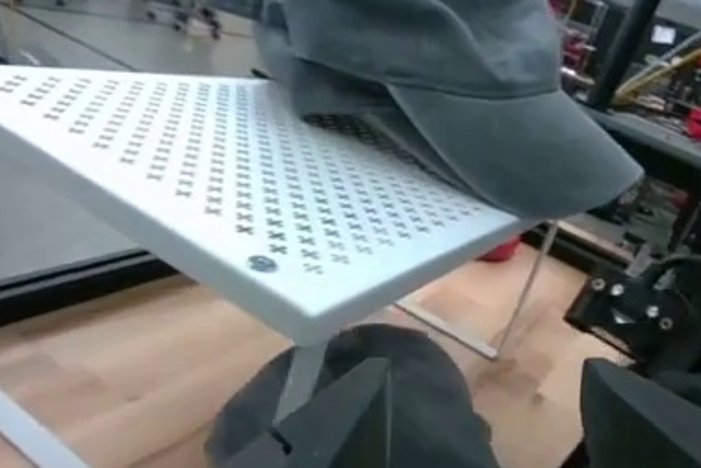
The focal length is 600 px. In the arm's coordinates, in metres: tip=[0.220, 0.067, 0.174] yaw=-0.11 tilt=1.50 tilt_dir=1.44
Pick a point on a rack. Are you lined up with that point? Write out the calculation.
Rack: pixel (206, 158)
Spot straight below the gripper: below the picture
Gap right in the picture ≈ -0.100 m
Gap up in the picture ≈ 0.151 m
Picture right, in the arm's axes = (cos(yaw), sin(yaw)) = (cos(-0.11), sin(-0.11)) = (0.994, -0.110)
Picture up, in the arm's axes = (-sin(yaw), cos(yaw)) = (0.110, 0.994)
Move = gap right × picture right + gap up × picture up = -0.100 × (0.994, -0.110) + 0.151 × (0.110, 0.994) = (-0.083, 0.161) m
Goal = tip + move = (0.220, 0.067) + (-0.083, 0.161) = (0.137, 0.228) m
Distance to move = √((-0.083)² + 0.161²) = 0.181 m
Lined up (within 0.02 m)? 0.181 ≥ 0.02, so no
